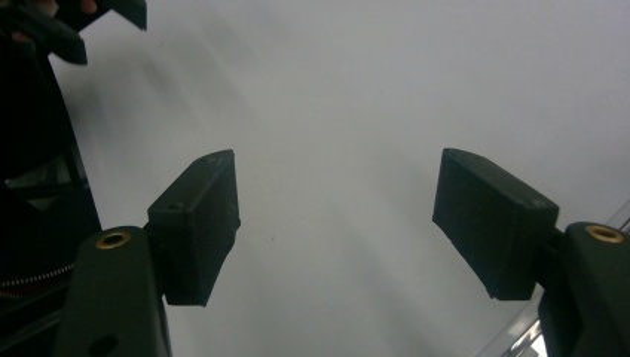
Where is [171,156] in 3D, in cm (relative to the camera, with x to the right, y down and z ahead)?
(-12.6, -1.9, 28.5)

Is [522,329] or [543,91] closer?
[522,329]

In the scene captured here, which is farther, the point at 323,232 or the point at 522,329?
the point at 323,232

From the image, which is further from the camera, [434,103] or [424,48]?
[424,48]

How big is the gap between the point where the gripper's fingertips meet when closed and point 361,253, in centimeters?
9.7

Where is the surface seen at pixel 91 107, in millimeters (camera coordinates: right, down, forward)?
(-248, -78, 356)

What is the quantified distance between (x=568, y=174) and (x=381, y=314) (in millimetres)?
135

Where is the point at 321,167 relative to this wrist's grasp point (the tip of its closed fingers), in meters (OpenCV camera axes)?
(-0.004, -0.014, 0.124)

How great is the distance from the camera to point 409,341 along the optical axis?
0.169 meters

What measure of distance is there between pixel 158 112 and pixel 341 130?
192 mm

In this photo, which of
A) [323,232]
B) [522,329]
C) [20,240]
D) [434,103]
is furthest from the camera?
[20,240]

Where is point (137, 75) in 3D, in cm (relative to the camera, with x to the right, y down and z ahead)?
(-19.9, -11.6, 36.0)

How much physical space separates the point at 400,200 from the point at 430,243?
3.3cm

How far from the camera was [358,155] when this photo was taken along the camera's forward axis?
23.2 cm

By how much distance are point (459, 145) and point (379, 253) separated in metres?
0.091

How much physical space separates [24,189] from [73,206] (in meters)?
1.226

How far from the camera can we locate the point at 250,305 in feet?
0.665

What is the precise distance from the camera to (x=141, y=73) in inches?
14.14

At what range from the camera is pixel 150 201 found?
0.267m

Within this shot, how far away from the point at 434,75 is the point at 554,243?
20.1 cm

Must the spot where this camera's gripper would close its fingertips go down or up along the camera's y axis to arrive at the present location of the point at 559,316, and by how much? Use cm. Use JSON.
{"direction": "down", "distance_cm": 2.2}

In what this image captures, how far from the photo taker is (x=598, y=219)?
172 millimetres

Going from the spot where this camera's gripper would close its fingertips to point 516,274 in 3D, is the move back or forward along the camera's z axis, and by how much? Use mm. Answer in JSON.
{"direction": "back", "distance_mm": 36}

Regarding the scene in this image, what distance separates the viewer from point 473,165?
89 millimetres

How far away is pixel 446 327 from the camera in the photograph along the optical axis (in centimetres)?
16.7

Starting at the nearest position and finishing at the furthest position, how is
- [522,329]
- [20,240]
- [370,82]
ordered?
[522,329]
[370,82]
[20,240]

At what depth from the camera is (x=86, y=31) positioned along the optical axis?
0.447 meters
